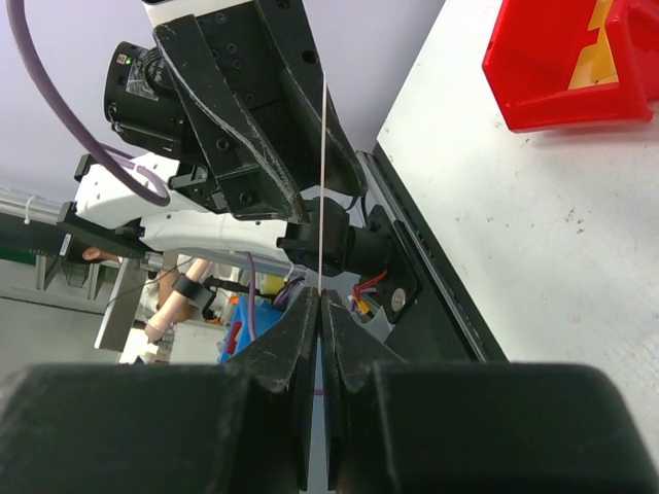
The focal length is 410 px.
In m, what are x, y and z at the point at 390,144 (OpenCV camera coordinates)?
(0.103, -0.163, 0.656)

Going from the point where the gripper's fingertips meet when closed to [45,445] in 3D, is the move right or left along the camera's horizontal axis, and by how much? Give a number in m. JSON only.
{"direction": "left", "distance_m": 0.018}

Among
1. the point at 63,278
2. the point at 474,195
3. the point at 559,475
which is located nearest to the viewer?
the point at 559,475

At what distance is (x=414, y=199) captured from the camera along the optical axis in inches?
21.42

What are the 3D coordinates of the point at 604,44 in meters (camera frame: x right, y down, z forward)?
(0.219, -0.158, 0.316)

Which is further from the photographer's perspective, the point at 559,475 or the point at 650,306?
the point at 650,306

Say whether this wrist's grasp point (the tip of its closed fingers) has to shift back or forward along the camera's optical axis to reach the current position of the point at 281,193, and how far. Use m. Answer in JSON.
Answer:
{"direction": "forward", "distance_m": 0.026}

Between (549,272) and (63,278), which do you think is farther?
(63,278)

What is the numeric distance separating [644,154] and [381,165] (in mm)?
434

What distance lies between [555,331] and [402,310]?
0.207m

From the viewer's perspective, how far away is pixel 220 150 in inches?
8.08

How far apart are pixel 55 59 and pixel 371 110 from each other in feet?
1.663

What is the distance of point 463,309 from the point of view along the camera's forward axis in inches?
15.81

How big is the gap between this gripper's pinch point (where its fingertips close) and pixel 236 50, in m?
0.137

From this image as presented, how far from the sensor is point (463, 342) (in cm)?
39.0

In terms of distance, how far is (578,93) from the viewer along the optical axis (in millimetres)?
280

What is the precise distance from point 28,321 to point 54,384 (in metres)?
3.293

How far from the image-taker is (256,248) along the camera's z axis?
0.507 metres

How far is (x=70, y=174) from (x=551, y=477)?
0.833m

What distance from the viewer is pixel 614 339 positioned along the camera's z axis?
0.260 metres

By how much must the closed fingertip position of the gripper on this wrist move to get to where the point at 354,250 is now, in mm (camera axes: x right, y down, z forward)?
(38, -12, 372)

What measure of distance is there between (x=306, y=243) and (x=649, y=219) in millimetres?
326

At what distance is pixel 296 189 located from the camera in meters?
0.162

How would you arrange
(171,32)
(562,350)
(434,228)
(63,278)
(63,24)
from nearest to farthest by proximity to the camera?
1. (171,32)
2. (562,350)
3. (434,228)
4. (63,24)
5. (63,278)

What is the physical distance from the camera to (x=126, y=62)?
0.857ft

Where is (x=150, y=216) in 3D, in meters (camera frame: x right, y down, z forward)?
(-0.223, -0.037, 0.509)

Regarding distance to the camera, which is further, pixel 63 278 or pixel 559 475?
pixel 63 278
